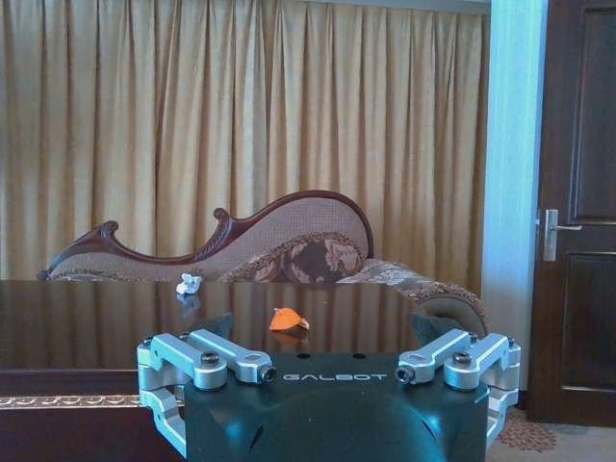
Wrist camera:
**Question:** Is point (500, 73) at less than 10 ft from the camera? Yes or no?
**Answer:** Yes.

**Question:** I'm wondering how far point (399, 345) is from point (449, 119). Answer in feet.
**Answer:** 8.4

**Question:** Please tell me the depth of point (535, 99) as seen from the camera. Answer in feet.
**Answer:** 5.9

**Question:** Point (449, 119) vs point (399, 345): how much deeper into the scene is the first, in feet?
**Answer:** 7.2

